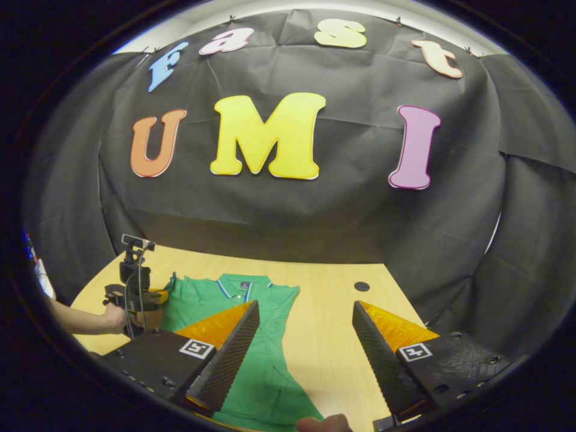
nearest to cam (the point at (171, 201)|the table at (326, 336)) = table at (326, 336)
camera depth of the point at (457, 198) (cm) = 47
estimated depth of the point at (393, 340) (cm) = 7
